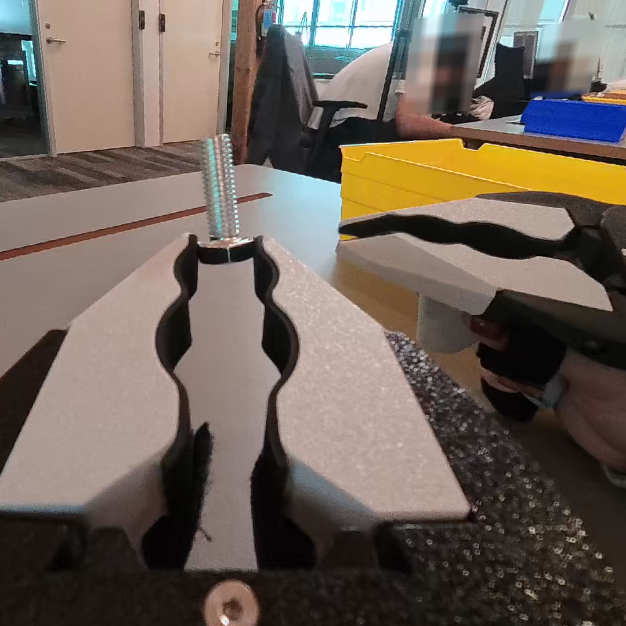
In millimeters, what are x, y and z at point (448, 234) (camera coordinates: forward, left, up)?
(223, -58, 37)

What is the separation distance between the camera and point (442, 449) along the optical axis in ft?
0.252

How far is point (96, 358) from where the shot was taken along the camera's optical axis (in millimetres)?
81

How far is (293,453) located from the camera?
7.2 centimetres

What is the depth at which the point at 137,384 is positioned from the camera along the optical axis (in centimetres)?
7.7

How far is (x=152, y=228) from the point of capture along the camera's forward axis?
49.3 cm

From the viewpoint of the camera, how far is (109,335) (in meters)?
0.086

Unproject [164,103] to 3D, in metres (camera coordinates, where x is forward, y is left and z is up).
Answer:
(4.368, 1.503, 2.117)

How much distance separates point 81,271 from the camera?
374mm

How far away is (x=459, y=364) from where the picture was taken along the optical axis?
1.105 feet

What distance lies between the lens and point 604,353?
193 mm

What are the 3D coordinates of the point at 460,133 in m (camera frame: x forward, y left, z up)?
(1.707, -0.486, 0.631)
